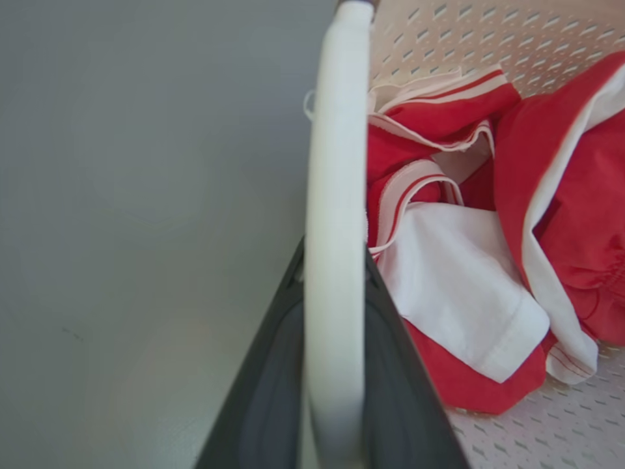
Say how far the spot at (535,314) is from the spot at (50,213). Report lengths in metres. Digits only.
0.348
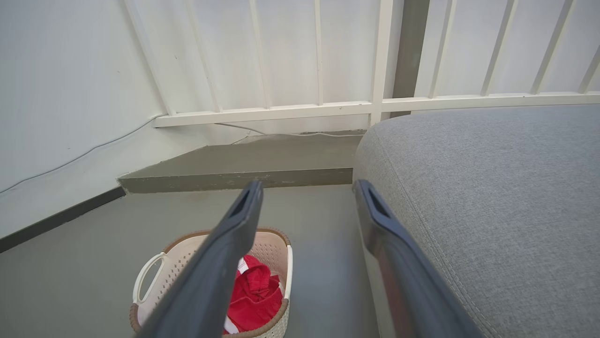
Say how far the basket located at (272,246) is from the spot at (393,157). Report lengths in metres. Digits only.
0.329
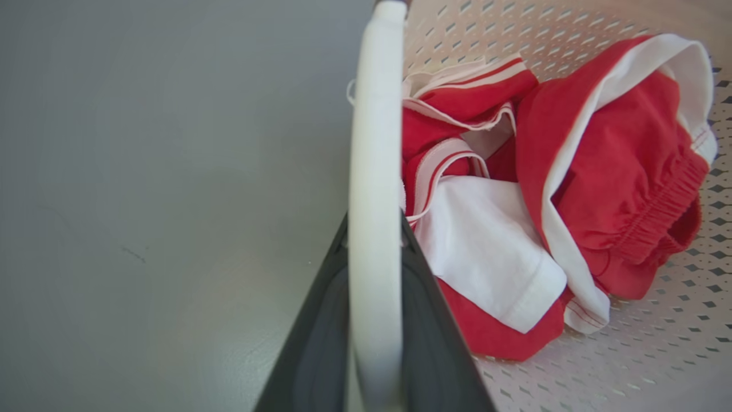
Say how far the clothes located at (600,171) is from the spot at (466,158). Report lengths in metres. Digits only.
0.073
